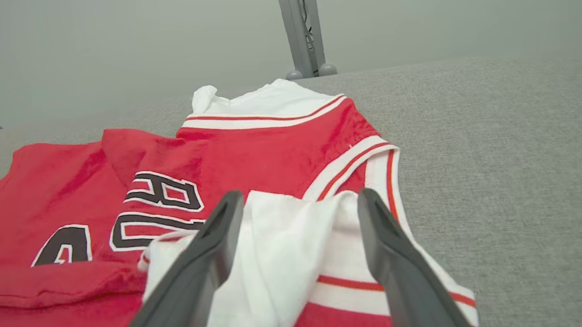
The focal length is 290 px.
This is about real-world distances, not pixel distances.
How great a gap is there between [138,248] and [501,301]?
7.64 inches

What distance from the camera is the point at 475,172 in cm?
18.6

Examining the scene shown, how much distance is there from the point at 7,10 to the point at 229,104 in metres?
0.688

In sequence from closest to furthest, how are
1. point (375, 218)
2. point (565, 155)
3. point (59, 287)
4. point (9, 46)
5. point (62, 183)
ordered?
point (375, 218), point (59, 287), point (565, 155), point (62, 183), point (9, 46)

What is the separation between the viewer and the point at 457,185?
181mm

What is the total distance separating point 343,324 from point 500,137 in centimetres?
17.4

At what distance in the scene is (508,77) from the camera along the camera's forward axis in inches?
10.33

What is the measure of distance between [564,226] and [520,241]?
0.028 metres

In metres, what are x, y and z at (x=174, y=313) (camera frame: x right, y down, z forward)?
(-0.025, 0.032, 0.061)

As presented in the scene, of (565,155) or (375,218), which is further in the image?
(565,155)

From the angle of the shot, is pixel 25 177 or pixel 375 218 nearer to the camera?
pixel 375 218

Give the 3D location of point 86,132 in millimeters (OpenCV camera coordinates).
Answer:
(-252, -38, 359)

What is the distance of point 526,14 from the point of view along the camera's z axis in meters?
0.489

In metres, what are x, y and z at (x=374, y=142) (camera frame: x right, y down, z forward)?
(0.061, -0.016, 0.212)

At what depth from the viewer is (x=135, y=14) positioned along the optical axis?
59.1 centimetres

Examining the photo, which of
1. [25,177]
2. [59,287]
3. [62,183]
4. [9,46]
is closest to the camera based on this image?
[59,287]

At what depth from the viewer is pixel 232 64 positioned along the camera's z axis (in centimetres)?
64.1

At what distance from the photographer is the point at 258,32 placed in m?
0.586

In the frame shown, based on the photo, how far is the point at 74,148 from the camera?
30.9 cm

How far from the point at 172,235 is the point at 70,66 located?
2.421 ft

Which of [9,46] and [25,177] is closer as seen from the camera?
[25,177]

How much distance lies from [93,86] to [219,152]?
66.6cm

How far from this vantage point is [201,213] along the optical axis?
20.1cm
